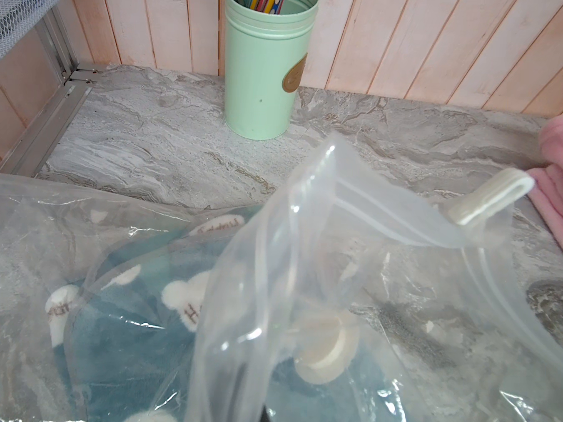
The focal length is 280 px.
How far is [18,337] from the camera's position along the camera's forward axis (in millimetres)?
216

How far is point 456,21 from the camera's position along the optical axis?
460 mm

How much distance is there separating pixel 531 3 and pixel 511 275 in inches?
13.81

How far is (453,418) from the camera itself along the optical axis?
0.267 m

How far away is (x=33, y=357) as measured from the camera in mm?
211

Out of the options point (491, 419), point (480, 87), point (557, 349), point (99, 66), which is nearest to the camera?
point (491, 419)

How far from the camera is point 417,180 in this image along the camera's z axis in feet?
1.364

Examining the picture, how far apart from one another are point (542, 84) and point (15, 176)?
79.4cm

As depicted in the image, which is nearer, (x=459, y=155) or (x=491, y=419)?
(x=491, y=419)

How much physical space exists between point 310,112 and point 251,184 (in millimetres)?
169

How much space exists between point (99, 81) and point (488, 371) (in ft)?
2.020

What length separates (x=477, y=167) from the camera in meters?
0.450

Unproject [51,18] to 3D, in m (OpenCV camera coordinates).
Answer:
(-0.365, -0.288, 0.395)

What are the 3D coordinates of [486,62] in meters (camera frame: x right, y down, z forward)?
(0.310, -0.216, 0.506)

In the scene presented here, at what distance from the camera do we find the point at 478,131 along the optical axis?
493mm

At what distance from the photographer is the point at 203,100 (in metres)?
0.436

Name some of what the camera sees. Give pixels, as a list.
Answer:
- teal blanket (122, 353)
- bag (359, 223)
- round white valve cap (325, 353)

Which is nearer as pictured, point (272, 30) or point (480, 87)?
point (272, 30)
